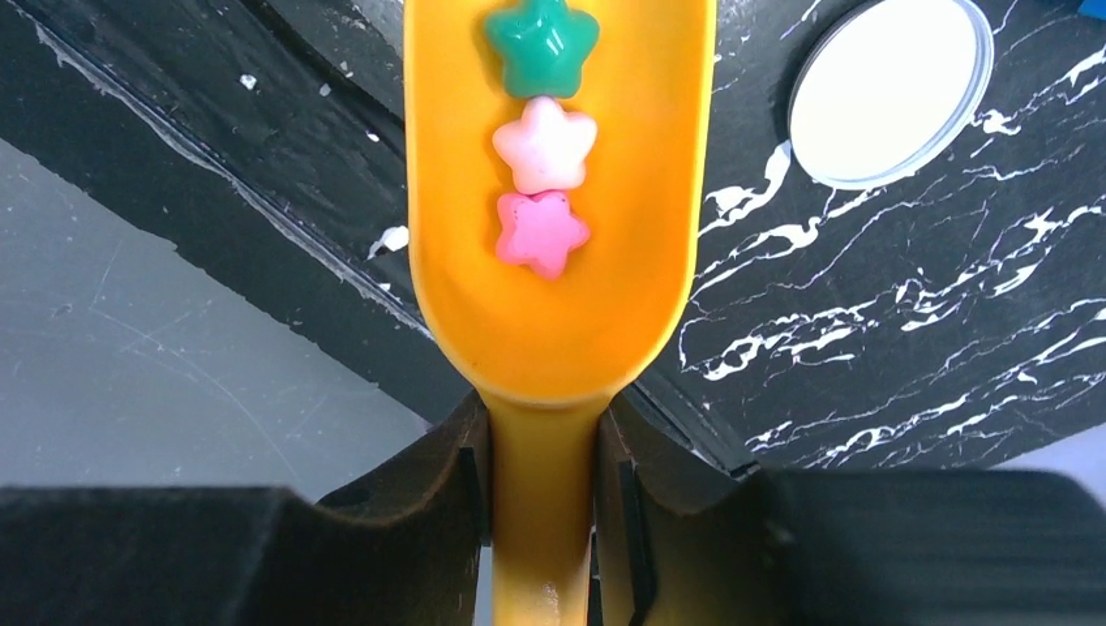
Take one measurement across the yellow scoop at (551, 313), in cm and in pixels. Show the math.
Actual size: about 5.4 cm
Endpoints: (423, 313), (680, 313)
Apparent size = 680 - 423 = 257 px
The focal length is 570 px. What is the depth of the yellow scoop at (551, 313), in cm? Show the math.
Depth = focal length * actual size / apparent size = 570 * 5.4 / 257 = 12.0 cm
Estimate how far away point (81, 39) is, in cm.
21.5
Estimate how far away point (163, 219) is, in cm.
26.2
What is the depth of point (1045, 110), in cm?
26.7
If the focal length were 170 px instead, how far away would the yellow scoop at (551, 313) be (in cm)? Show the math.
Depth = focal length * actual size / apparent size = 170 * 5.4 / 257 = 3.6 cm
